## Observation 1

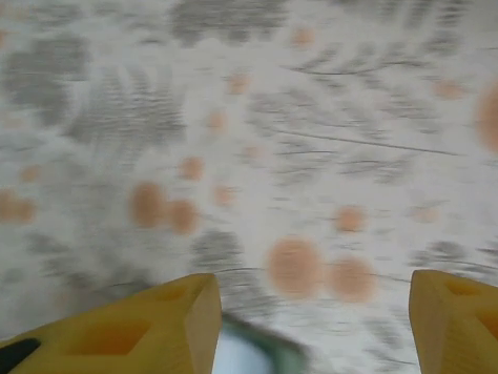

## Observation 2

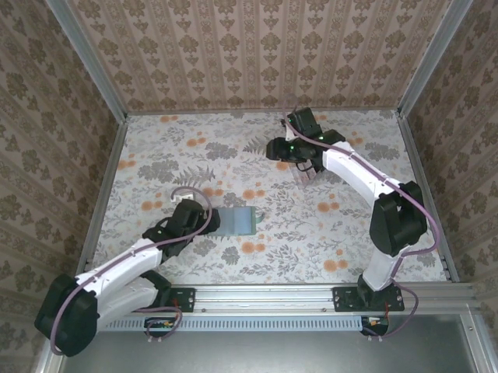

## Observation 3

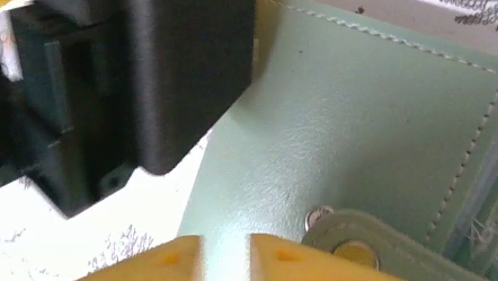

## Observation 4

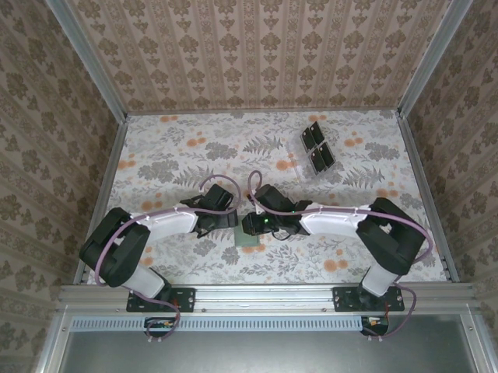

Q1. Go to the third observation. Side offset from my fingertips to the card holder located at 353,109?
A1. right: 0.031 m

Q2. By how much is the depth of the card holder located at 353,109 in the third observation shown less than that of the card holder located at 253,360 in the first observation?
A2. 0.179 m

